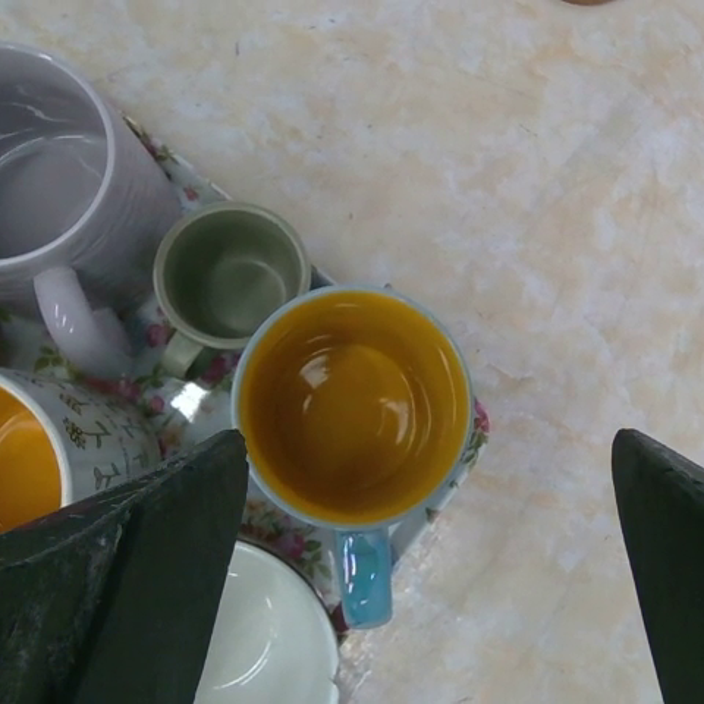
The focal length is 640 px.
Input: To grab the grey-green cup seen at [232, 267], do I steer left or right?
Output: left
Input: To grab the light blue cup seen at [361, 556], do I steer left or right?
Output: left
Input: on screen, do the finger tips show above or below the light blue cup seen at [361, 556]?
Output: above
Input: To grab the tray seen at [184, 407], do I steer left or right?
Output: left
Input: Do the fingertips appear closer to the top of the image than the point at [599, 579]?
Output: yes
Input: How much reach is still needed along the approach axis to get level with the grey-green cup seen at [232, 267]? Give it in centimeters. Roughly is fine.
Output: 16 cm
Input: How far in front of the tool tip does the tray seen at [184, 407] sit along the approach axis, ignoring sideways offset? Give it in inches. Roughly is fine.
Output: 4 in
